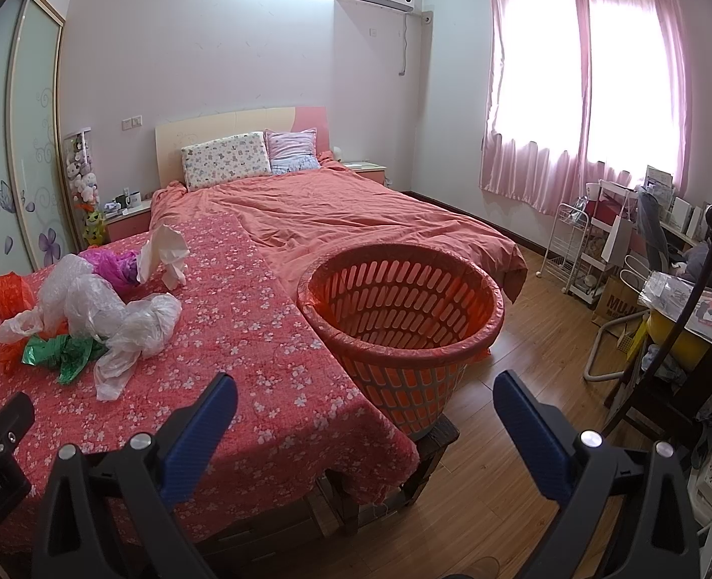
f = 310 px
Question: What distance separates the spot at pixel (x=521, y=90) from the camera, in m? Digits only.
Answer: 1.885

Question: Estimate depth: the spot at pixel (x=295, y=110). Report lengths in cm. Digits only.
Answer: 233.8

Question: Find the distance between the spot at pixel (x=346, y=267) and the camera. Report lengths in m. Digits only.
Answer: 0.511

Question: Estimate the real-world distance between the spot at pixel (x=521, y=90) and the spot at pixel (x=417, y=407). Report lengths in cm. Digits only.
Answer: 267.4

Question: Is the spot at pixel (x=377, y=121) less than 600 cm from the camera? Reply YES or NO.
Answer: YES

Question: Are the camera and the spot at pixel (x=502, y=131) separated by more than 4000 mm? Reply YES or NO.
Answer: NO

